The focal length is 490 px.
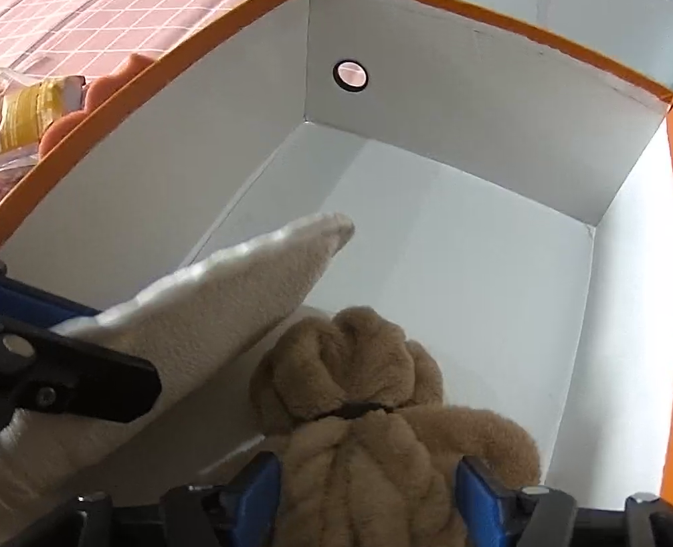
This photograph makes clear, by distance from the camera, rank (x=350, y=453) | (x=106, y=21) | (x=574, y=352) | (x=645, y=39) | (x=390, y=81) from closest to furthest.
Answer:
(x=350, y=453), (x=574, y=352), (x=390, y=81), (x=106, y=21), (x=645, y=39)

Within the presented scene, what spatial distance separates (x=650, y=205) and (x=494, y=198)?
0.114 meters

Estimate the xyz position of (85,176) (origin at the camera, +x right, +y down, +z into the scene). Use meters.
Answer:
(-0.093, -0.039, 0.168)

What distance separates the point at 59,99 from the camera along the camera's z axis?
0.308 metres

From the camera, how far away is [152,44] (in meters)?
0.417

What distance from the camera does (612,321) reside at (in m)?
0.210

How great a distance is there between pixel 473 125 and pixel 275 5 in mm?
136

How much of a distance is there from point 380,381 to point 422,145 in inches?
7.60

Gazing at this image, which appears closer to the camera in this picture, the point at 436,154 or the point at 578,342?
the point at 578,342

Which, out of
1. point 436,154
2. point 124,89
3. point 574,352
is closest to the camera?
point 124,89

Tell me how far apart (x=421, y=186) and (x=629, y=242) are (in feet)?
0.432

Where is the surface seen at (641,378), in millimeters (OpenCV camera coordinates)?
(109, 35, 152)

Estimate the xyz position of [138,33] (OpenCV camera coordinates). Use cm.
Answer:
(-19.8, -24.6, 43.5)

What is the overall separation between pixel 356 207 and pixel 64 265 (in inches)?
6.74

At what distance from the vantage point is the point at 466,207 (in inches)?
11.82

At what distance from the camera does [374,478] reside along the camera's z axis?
143 millimetres

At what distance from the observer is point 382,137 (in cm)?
32.8

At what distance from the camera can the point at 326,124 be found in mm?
338

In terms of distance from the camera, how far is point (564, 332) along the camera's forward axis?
0.251m

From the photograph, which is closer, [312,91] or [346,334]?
[346,334]

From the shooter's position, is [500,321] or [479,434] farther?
[500,321]

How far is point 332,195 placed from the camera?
11.77 inches

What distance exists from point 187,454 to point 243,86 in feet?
0.597
